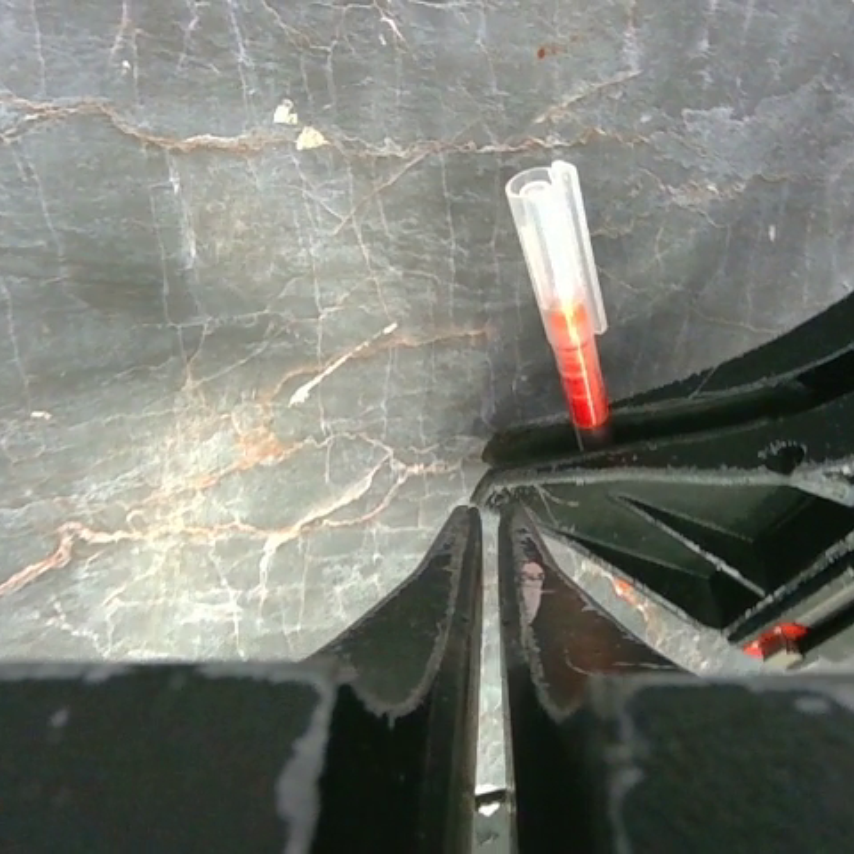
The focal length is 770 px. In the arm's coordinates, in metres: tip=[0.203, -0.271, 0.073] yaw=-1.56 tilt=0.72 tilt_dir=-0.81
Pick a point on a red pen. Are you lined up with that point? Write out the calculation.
Red pen: pixel (541, 187)
Where the gripper would land if it went straight down: (353, 415)
Offset right in the picture ≈ 0.026 m
Offset up in the picture ≈ 0.060 m
Picture right, in the arm's axes = (cos(yaw), sin(yaw)) = (cos(-1.56), sin(-1.56)) = (0.011, -1.000)
Picture up, in the arm's axes = (-sin(yaw), cos(yaw)) = (1.000, 0.011)
Move = offset right * picture right + offset up * picture up = 0.026 * (0.011, -1.000) + 0.060 * (1.000, 0.011) = (0.060, -0.025) m
Goal = tip + move = (0.203, -0.271) + (0.060, -0.025) = (0.263, -0.296) m
Length of the move = sqrt(0.060^2 + (-0.025)^2) = 0.065 m
Lined up (within 0.02 m)? 0.065 >= 0.02, so no
